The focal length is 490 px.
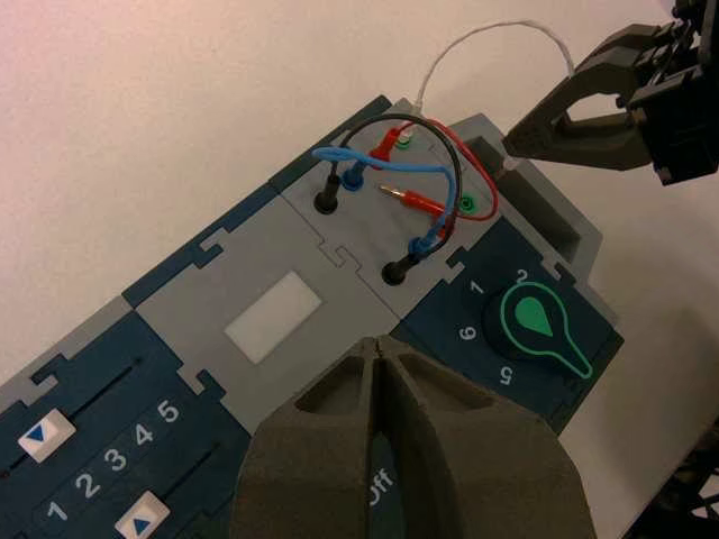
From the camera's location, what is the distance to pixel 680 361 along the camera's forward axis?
418mm

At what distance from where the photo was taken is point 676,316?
430mm

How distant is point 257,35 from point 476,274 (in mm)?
276

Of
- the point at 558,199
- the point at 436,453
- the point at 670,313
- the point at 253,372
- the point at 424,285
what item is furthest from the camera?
the point at 670,313

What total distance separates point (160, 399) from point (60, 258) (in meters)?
0.152

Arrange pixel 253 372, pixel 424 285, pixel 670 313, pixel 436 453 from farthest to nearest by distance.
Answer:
pixel 670 313 → pixel 424 285 → pixel 253 372 → pixel 436 453

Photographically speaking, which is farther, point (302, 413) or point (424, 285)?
point (424, 285)

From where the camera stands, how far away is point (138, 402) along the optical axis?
0.227 m

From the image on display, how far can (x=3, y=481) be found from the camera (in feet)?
0.667

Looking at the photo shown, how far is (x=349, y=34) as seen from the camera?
0.429 metres

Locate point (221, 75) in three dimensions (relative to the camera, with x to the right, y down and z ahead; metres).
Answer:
(-0.110, -0.155, 0.385)

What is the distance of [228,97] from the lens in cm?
38.1

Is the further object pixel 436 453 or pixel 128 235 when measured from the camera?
pixel 128 235

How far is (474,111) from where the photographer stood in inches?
17.27

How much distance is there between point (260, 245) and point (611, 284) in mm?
314

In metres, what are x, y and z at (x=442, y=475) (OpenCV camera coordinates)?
(0.013, 0.032, 0.076)

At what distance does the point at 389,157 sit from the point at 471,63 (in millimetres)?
221

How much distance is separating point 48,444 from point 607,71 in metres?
0.298

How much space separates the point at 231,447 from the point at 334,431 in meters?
0.172

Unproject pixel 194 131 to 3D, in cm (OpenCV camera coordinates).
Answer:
(-12.5, -10.5, 36.6)

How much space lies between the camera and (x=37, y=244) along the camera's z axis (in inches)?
12.42

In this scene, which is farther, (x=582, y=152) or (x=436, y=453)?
(x=582, y=152)

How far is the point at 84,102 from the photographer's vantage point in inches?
13.80
